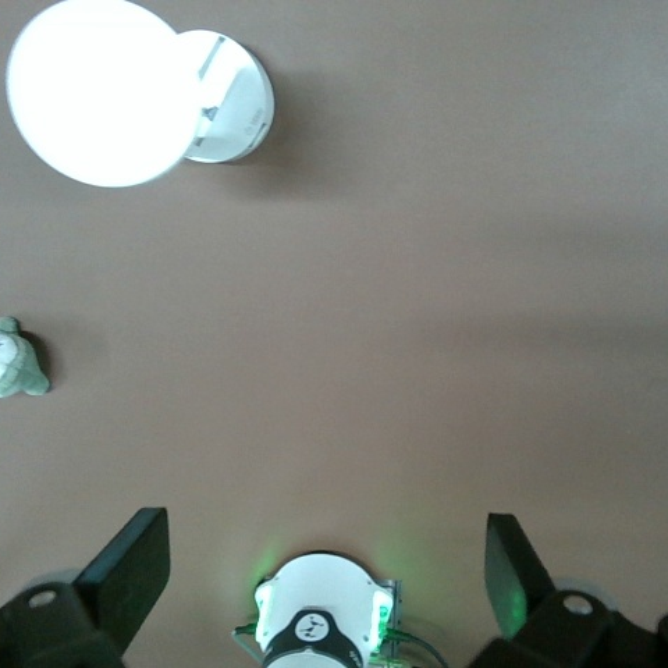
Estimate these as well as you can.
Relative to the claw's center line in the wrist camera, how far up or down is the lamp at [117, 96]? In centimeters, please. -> Up: 20.1 centimetres.
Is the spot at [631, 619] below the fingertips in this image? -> Yes.
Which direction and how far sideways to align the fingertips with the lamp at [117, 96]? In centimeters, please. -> Left: 14.5 centimetres.
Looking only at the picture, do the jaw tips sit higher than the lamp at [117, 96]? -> No.
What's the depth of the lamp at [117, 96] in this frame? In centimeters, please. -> 34.0 centimetres.
